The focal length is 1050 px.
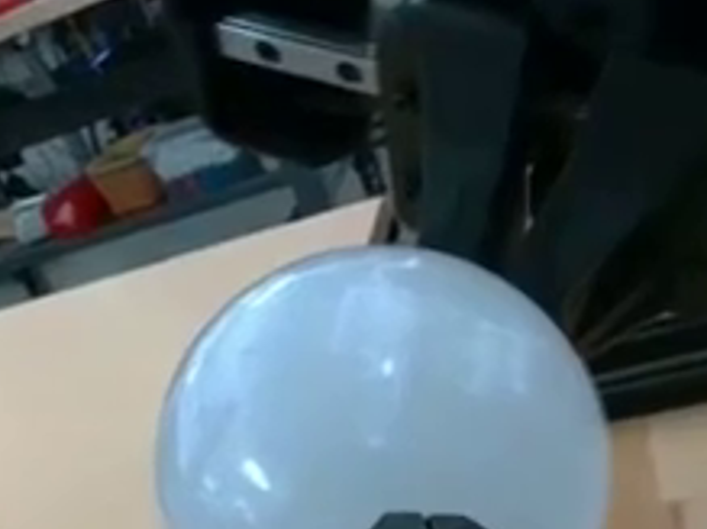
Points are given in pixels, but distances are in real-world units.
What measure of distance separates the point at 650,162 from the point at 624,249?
15mm

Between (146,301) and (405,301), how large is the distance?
3.058 ft

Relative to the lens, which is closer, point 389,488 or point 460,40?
point 389,488

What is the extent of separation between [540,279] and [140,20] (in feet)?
9.278

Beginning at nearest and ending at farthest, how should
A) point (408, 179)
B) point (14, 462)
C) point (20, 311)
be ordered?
1. point (408, 179)
2. point (14, 462)
3. point (20, 311)

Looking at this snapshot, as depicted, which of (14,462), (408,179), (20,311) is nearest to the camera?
(408,179)

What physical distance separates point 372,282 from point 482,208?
4.9 centimetres

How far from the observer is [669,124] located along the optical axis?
0.575 ft

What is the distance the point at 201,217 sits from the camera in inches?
102.40

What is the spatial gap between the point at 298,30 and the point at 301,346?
0.112 meters

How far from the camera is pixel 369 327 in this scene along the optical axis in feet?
0.433

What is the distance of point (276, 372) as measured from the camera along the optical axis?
0.130 m

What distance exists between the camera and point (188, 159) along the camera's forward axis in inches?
100.13

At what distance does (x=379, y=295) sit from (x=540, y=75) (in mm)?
72

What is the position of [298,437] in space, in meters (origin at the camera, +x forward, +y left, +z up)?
(0.125, 0.007, -0.021)

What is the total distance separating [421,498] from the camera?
0.122 metres

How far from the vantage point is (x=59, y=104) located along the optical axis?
9.354ft

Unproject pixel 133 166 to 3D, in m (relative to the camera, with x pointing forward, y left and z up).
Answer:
(2.583, 0.537, 0.236)

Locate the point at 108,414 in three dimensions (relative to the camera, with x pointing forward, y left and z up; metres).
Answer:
(0.842, 0.200, -0.123)

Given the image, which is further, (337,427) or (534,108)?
(534,108)

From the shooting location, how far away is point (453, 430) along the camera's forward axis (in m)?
0.125

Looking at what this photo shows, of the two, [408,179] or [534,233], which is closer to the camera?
[534,233]

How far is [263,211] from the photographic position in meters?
2.570
